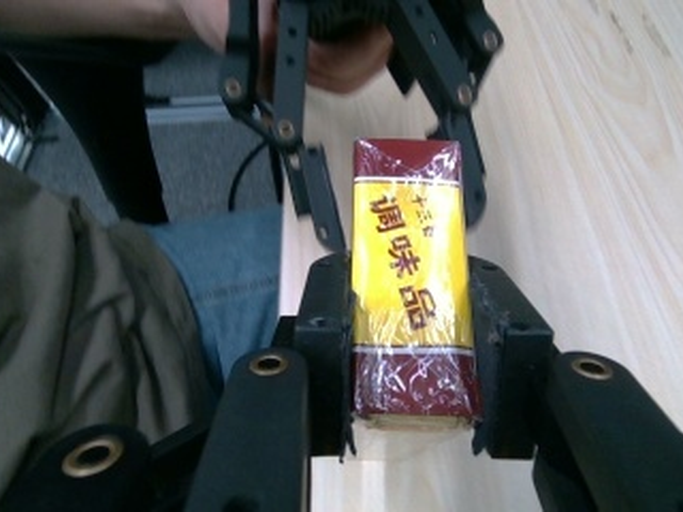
Which sits in front relative to the camera, the spot at pixel 45,438 or the red-and-yellow box at 408,289? Reply in plain English. -> In the depth comparison of the spot at pixel 45,438 and the red-and-yellow box at 408,289, the closer one is the red-and-yellow box at 408,289.
Quick one: depth of the spot at pixel 645,227? Reply in plain English. -> The spot at pixel 645,227 sits 27.2 cm from the camera.
I need to know which is nearer the camera, the spot at pixel 664,122 or the spot at pixel 26,370. Reply in plain English. -> Of the spot at pixel 26,370 and the spot at pixel 664,122, the one nearer the lens is the spot at pixel 26,370.
From the camera's point of view, which is nearer: the spot at pixel 573,220 or the spot at pixel 363,229? Reply in plain English. -> Looking at the spot at pixel 573,220 and the spot at pixel 363,229, what sits nearer the lens is the spot at pixel 363,229.
